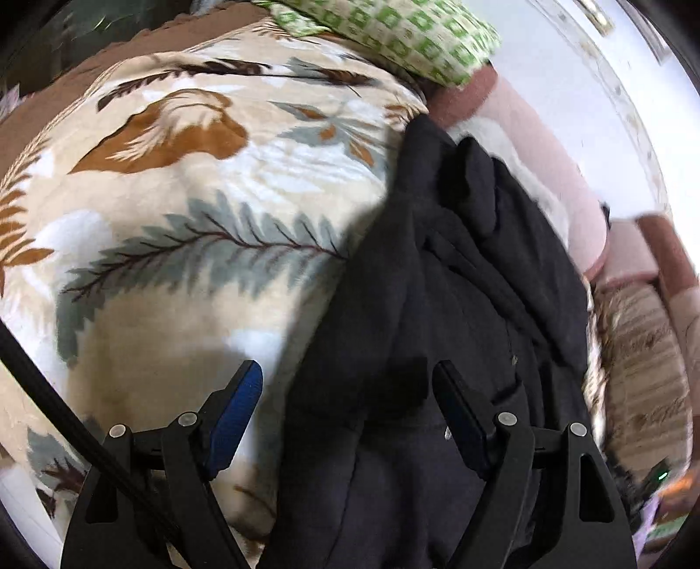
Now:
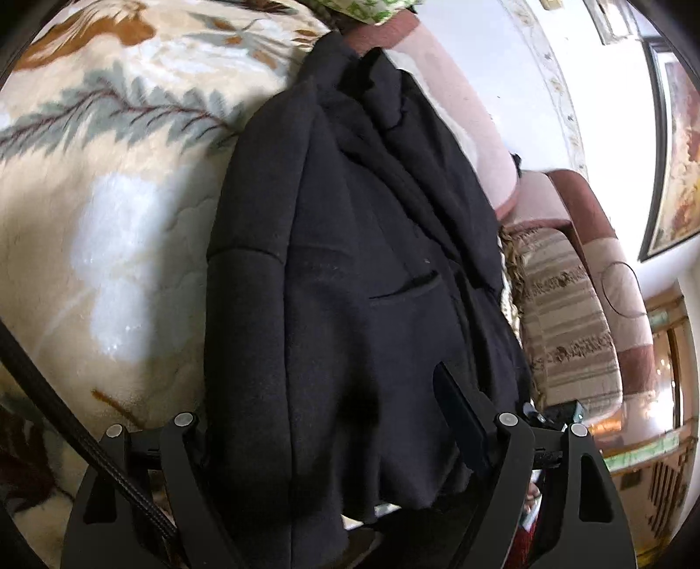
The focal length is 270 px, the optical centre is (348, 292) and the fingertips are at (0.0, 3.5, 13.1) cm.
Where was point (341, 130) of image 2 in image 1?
[441, 243]
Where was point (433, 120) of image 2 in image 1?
[526, 207]
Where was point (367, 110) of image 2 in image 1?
[464, 221]
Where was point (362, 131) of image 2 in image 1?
[460, 245]
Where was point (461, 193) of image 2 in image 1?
[552, 283]
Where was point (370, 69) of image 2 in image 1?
[465, 166]
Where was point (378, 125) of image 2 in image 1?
[475, 234]
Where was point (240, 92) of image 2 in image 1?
[346, 212]
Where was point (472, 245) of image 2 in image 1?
[560, 336]
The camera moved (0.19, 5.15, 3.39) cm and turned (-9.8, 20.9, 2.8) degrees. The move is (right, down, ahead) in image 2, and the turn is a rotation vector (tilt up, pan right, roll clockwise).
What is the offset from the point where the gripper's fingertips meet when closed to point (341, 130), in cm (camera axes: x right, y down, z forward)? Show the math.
In image 1: (441, 243)
Lens distortion: too large to triangulate
Depth ≈ 18.6 cm
Right of the camera ≈ -0.5 cm
Down from the camera ≈ -12.9 cm
From the fingertips = (right, down, depth) - fingertips = (-0.5, -12.9, 18.6) - (0.0, 3.5, 13.1) = (-0.5, -16.4, 5.5) cm
Is that point where the fingertips would close? no
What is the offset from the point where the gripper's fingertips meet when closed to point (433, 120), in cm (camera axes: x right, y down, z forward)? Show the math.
In image 1: (526, 207)
Lens distortion: too large to triangulate
Depth ≈ 24.3 cm
Right of the camera ≈ 9.4 cm
Down from the camera ≈ -19.0 cm
From the fingertips = (right, down, depth) - fingertips = (9.4, -19.0, 24.3) - (0.0, 3.5, 13.1) = (9.4, -22.5, 11.2) cm
Is that point where the fingertips would close? no
